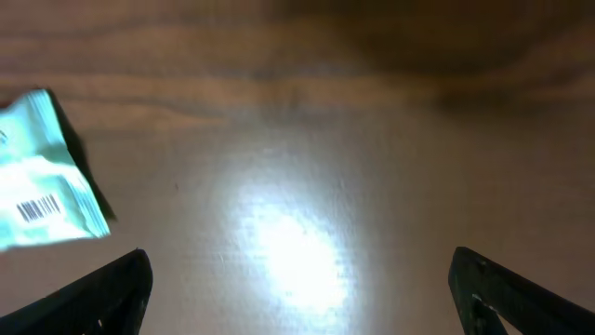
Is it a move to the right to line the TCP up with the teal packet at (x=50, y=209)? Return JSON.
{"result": false}
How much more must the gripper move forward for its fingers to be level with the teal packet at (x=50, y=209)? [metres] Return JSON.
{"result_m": 0.073}
